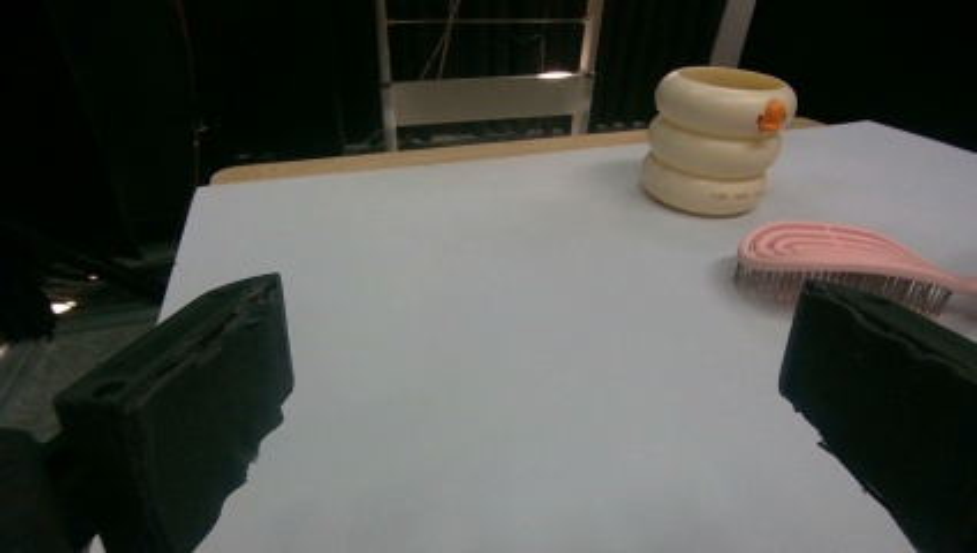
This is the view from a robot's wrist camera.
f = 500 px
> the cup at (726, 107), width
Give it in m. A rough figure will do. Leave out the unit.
0.10
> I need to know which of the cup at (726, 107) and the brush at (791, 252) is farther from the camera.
cup
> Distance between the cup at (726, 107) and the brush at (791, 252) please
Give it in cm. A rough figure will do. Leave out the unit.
12
